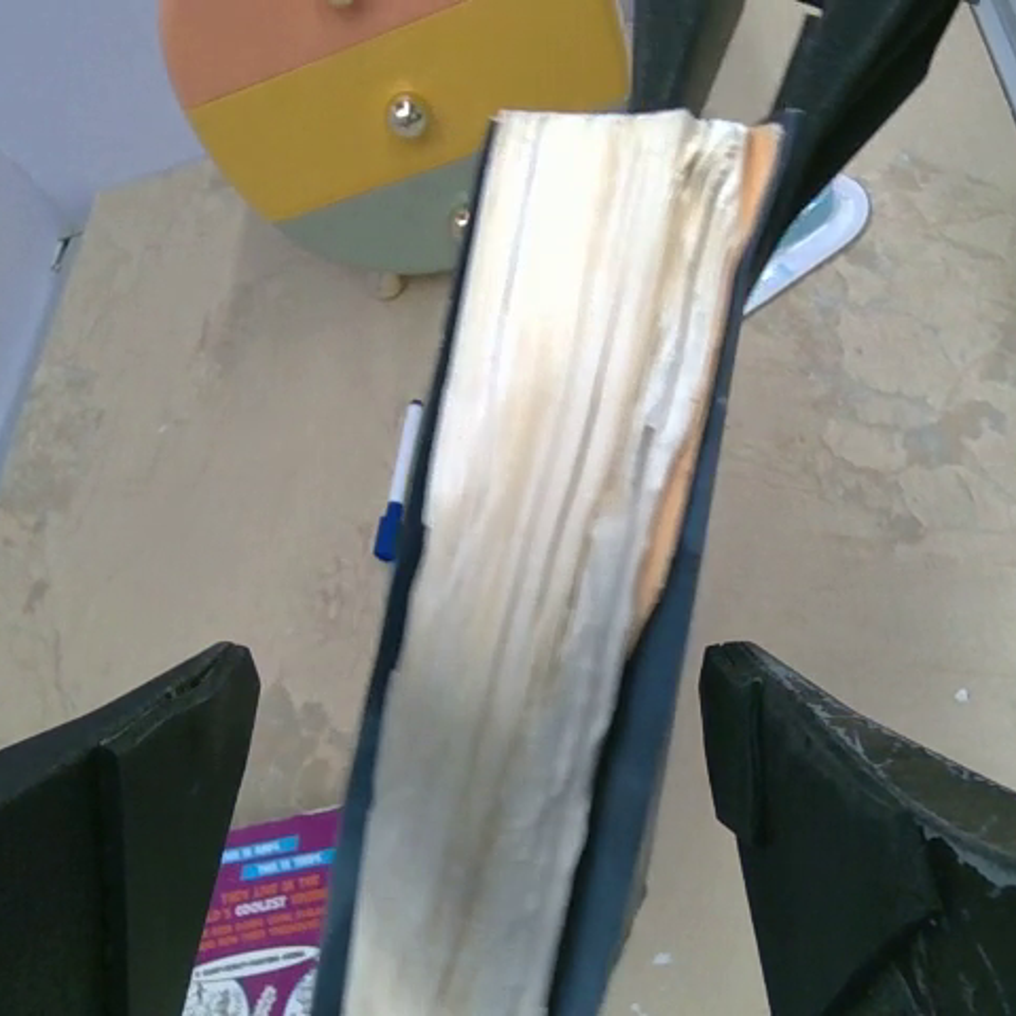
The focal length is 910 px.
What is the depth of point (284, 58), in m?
0.450
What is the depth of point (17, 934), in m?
0.079
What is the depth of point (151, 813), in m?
0.107
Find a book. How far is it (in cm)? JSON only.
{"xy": [619, 195], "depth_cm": 11.2}
